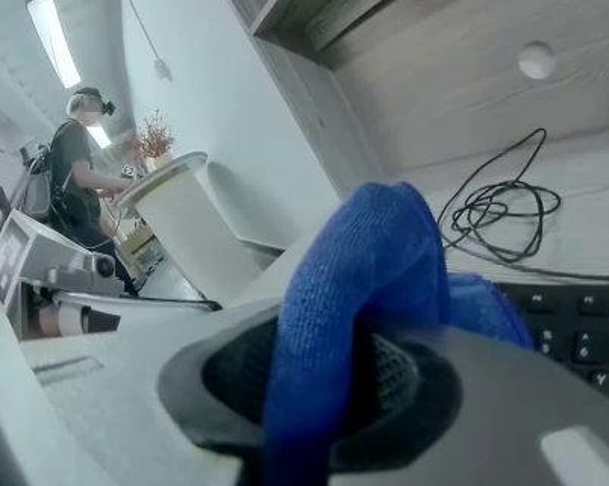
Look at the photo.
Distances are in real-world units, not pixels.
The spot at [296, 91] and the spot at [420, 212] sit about 12.1 inches from each other.
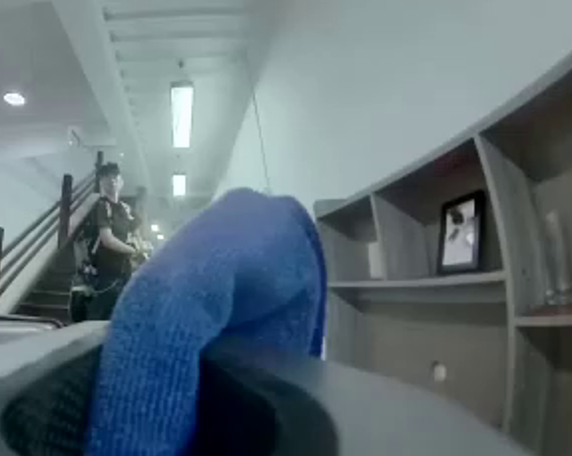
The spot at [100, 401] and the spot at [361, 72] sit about 44.8 inches from each other.
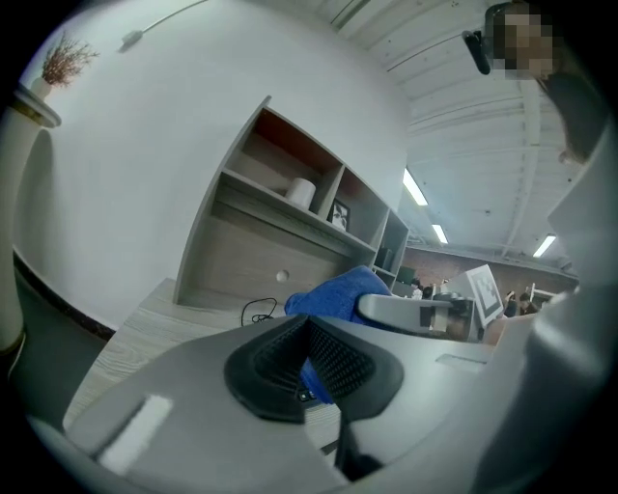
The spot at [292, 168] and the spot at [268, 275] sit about 16.0 inches from each other.
